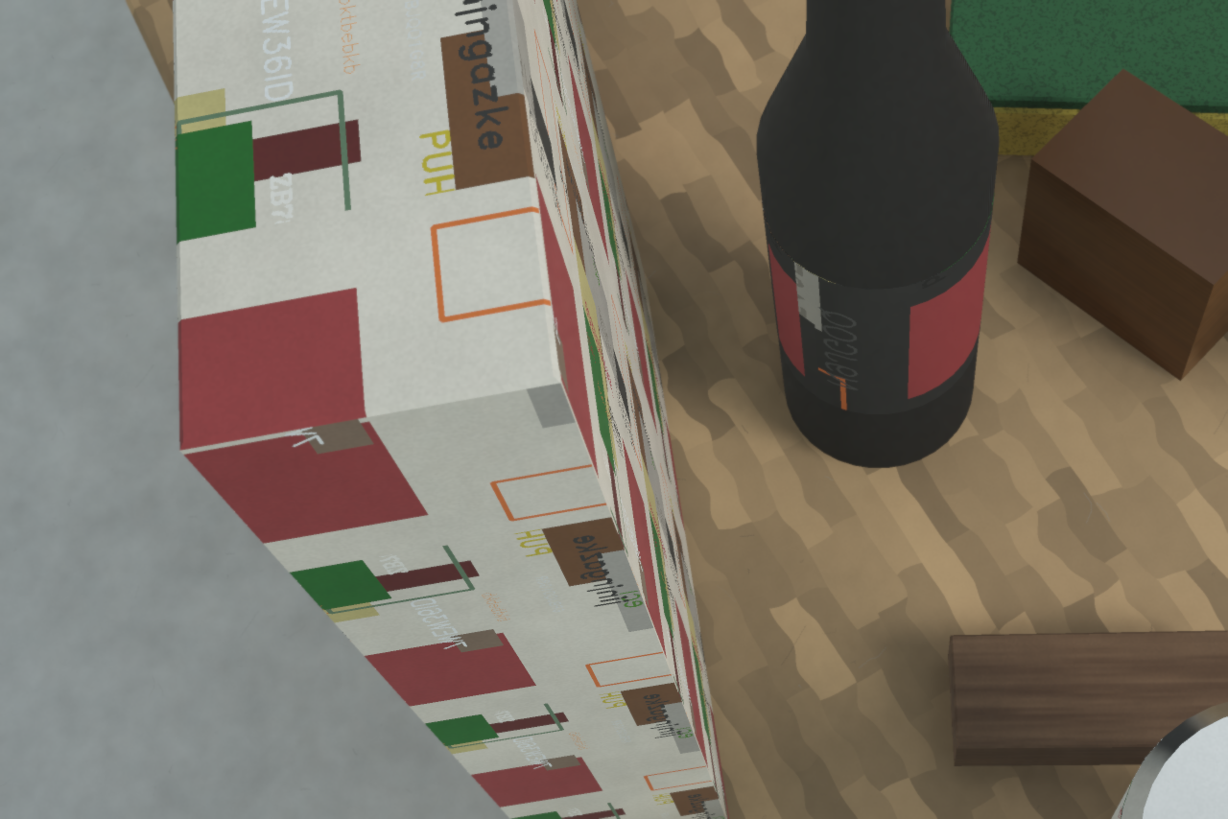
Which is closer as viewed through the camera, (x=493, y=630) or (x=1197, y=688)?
(x=493, y=630)

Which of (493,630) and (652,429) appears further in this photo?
(652,429)

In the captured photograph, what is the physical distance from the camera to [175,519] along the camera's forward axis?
1.27m

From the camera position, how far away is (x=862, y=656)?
20.42 inches

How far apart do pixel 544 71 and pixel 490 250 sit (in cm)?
6.9

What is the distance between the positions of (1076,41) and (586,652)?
0.32m

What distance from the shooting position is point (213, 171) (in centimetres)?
25.8

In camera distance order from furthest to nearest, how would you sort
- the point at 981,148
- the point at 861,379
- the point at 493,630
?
the point at 861,379, the point at 981,148, the point at 493,630

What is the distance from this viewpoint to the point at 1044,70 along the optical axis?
0.56 meters

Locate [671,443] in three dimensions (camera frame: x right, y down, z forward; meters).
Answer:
(0.018, 0.011, 0.556)

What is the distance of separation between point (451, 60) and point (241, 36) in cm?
3.5

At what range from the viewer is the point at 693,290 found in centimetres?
58.0

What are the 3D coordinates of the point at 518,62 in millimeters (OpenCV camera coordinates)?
(-14, -52, 260)

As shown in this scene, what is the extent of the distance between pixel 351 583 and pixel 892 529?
276mm

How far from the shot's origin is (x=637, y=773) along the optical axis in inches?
16.78

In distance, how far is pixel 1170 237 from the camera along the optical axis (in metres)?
0.49

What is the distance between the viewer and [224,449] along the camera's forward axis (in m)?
0.24

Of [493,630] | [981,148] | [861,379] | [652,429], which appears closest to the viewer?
[493,630]

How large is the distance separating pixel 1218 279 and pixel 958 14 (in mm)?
137

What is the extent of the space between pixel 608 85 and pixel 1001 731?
10.66 inches

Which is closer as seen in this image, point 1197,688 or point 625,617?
point 625,617

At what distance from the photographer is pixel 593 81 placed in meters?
0.47

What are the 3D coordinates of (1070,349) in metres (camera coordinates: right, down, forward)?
(0.145, -0.019, 0.552)
